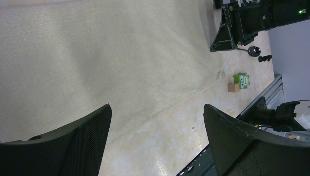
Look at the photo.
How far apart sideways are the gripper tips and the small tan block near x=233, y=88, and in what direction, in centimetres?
23.4 centimetres to the right to line up with the small tan block near x=233, y=88.

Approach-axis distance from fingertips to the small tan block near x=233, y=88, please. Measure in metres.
0.233 metres along the approach axis.

